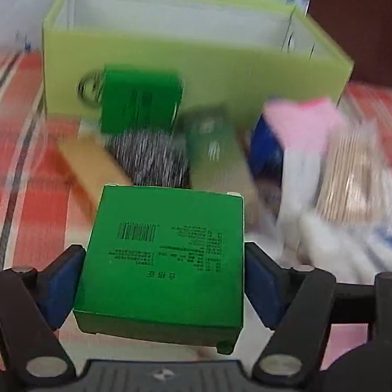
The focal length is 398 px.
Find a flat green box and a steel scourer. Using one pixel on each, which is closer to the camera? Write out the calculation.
Flat green box: at (162, 252), depth: about 13.7 cm
Steel scourer: at (149, 156), depth: about 27.9 cm
Depths: 13.7 < 27.9
Closer to the camera: flat green box
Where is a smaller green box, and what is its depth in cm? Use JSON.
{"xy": [142, 103], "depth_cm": 32.1}
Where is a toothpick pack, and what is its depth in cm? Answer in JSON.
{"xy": [350, 178], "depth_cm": 27.2}
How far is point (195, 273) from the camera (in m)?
0.131
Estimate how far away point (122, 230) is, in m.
0.143
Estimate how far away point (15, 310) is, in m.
0.077
